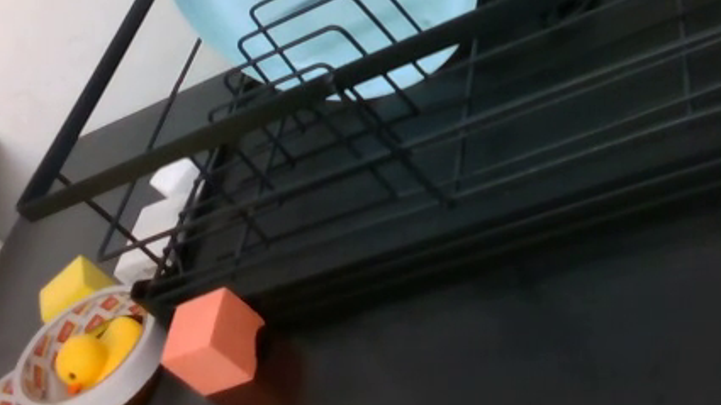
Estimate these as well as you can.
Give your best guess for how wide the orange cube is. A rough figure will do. 0.05m.
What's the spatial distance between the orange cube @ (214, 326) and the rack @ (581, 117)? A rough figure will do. 0.22m.
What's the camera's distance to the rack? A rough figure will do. 0.53m.
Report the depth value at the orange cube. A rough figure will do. 0.54m.
